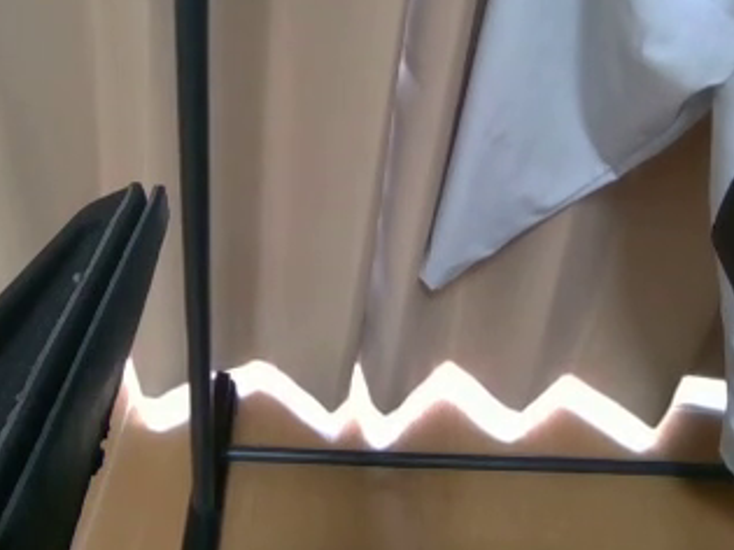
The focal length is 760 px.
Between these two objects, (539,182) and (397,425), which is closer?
(539,182)

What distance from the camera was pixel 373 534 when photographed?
0.832 m

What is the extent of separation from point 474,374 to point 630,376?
0.617 ft

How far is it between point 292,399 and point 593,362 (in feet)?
1.201

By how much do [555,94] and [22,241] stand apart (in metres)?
0.550

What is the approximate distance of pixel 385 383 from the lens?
0.884m

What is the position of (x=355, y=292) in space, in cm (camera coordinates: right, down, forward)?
(-1.2, 1.6, 80.6)

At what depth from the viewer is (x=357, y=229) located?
0.751m

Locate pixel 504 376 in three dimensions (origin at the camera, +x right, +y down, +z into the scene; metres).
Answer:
(0.164, 0.119, 0.913)

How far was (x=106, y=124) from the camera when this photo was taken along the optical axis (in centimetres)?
72.2

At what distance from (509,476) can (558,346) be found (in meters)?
0.166

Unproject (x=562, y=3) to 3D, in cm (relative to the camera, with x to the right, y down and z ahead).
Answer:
(15.4, -21.4, 58.3)

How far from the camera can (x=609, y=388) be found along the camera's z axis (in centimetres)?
93.6

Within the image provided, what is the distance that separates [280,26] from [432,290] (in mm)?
309

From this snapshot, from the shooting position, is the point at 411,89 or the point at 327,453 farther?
the point at 327,453

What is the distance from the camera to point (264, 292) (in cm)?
87.8

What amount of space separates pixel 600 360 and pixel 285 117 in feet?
1.554

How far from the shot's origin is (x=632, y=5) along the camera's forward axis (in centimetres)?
51.5

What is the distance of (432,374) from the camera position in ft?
3.041

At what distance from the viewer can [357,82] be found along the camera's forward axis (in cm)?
65.5
